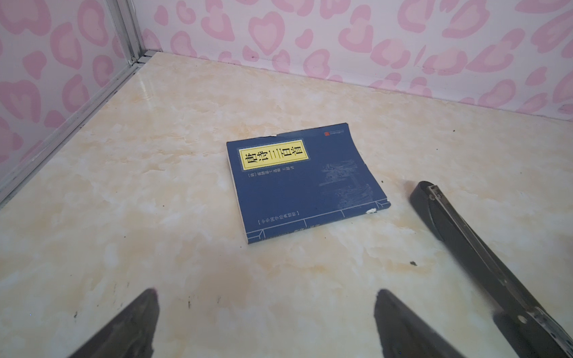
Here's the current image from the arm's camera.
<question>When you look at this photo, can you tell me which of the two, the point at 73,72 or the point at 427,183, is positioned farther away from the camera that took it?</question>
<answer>The point at 73,72 is more distant.</answer>
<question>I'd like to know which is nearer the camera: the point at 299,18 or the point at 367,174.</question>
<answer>It looks like the point at 367,174 is nearer.</answer>
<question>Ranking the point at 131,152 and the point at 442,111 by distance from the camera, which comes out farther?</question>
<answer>The point at 442,111 is deeper.</answer>
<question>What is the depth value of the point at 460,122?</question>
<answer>The point at 460,122 sits about 45.0 cm away.</answer>
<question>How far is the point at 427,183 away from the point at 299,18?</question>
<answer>That's roughly 35.4 cm.</answer>
